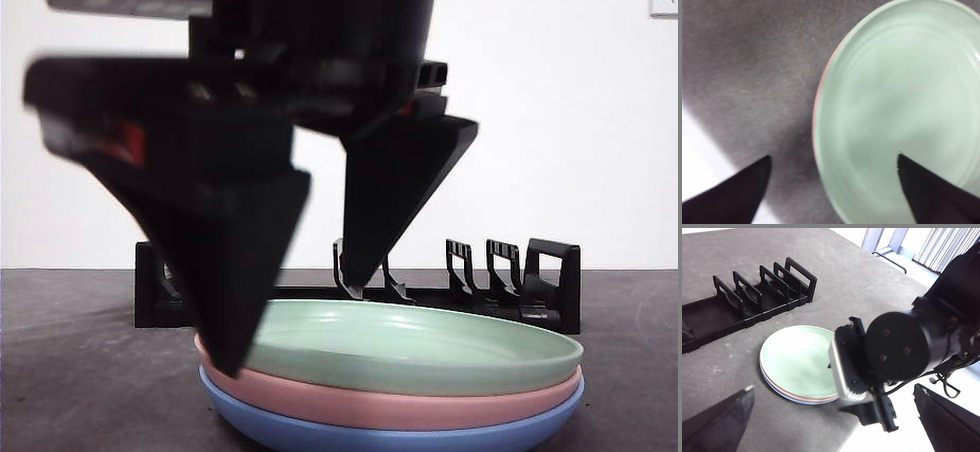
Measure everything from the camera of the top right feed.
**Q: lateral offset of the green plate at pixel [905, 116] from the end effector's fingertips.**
6.6 centimeters to the right.

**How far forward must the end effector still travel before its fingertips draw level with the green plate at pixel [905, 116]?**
7.8 centimeters.

